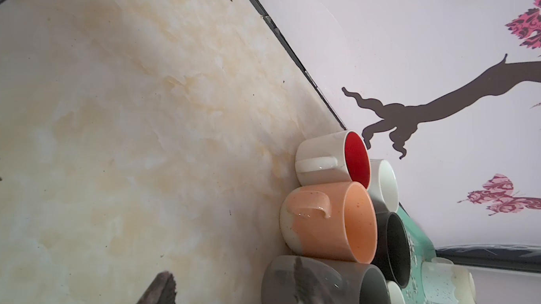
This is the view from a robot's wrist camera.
Q: right shift needed to reach the mug at pixel (x=327, y=215)?
A: Yes.
Q: I need the distance from the fingertips to the handle at pixel (x=324, y=163). Answer in mm.
A: Approx. 272mm.
Q: How much more must the gripper move forward for its fingers to be level with the mug at pixel (x=327, y=215)? Answer in mm.
A: Approx. 158mm.
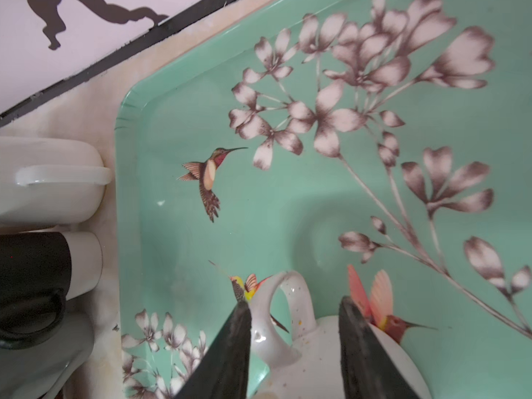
Q: right shift needed to reach the teal flowered tray at pixel (x=390, y=103)?
A: Yes.
Q: I need the distance from the fingertips to the cream mug at pixel (x=303, y=376). Answer in mm.
A: Approx. 39mm.
Q: How much more must the gripper move forward for its fingers to be level with the teal flowered tray at pixel (x=390, y=103)? Answer in mm.
A: Approx. 90mm.
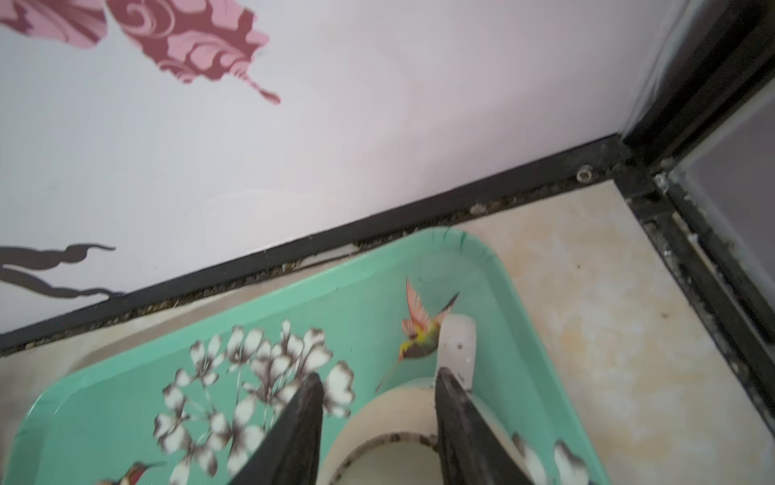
Q: right shift needed to reach the green tray at pixel (x=90, y=430)?
A: No.
Q: How much more must the gripper move forward for its fingers to be level with the green tray at pixel (x=90, y=430)? Answer in mm.
A: Approx. 82mm.
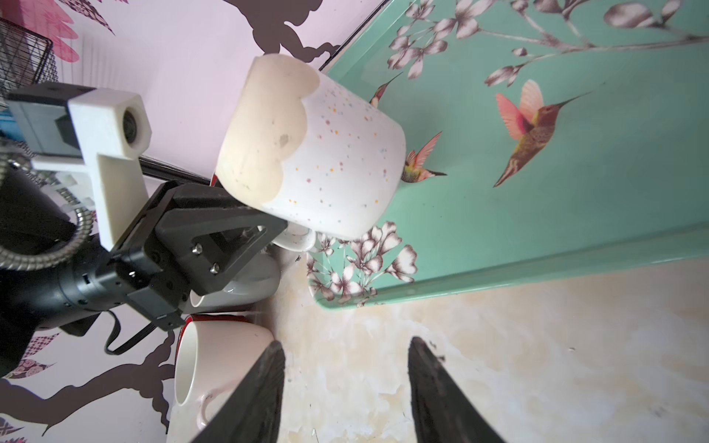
Q: right shift needed to reach the mug at pixel (x=314, y=151)?
A: No.
Q: How much more must the gripper move forward for its fingers to be level with the mug at pixel (x=314, y=151)? Answer in mm.
A: Approx. 59mm.
